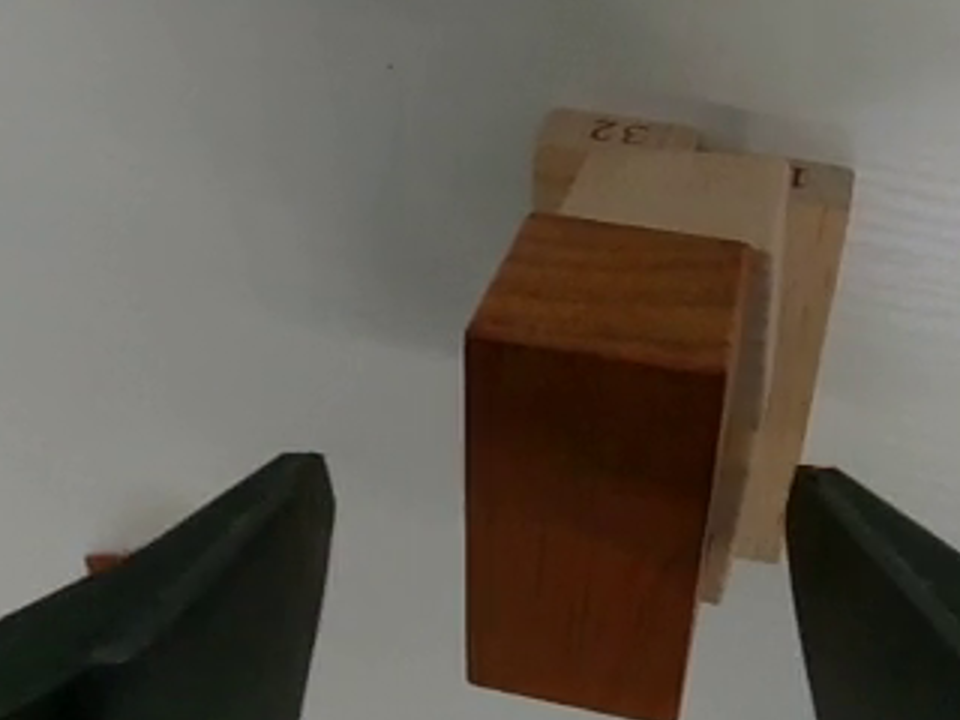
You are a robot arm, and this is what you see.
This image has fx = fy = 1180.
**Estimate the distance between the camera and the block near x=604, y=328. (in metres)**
~0.132 meters

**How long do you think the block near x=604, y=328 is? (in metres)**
~0.064 meters

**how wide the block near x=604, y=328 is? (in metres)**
~0.029 meters

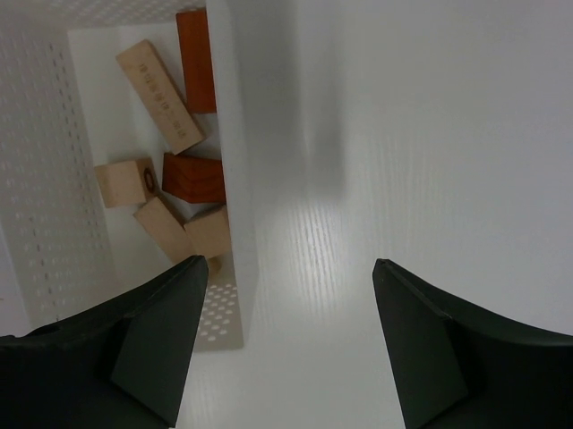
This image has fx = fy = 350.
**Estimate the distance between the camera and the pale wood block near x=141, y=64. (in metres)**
~0.235 meters

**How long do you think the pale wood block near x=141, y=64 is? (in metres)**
~0.075 meters

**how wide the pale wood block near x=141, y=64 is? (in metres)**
~0.025 meters

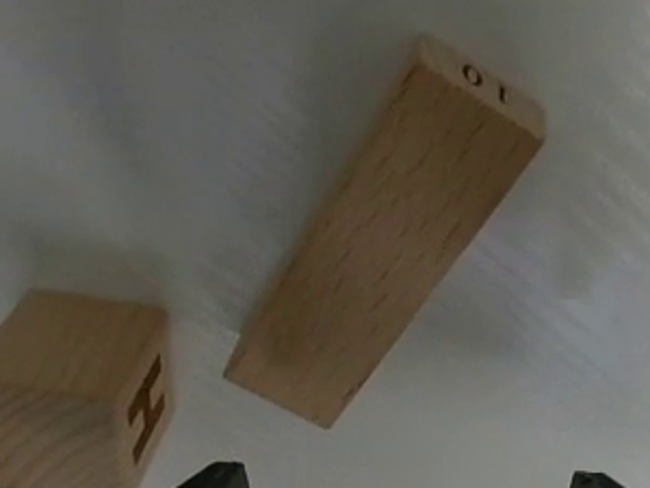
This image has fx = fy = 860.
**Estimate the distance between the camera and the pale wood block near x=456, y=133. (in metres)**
~0.134 meters

